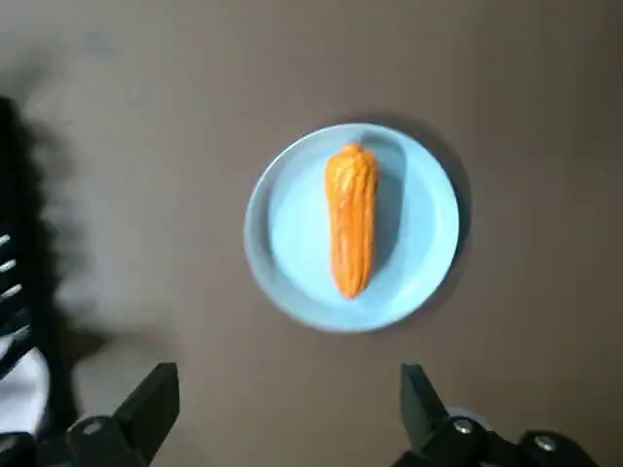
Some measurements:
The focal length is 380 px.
**Question:** How deep is the dish rack at (18,331) relative to the fingertips, in the gripper's pointing direction? (in mm) A rough figure will do. Use a full sentence.
**Answer:** The forward offset of the dish rack at (18,331) from the gripper's fingertips along the tool axis is 169 mm.

**Question:** Horizontally speaking, is the dish rack at (18,331) right of the tool tip? Answer yes or no.
**Answer:** No

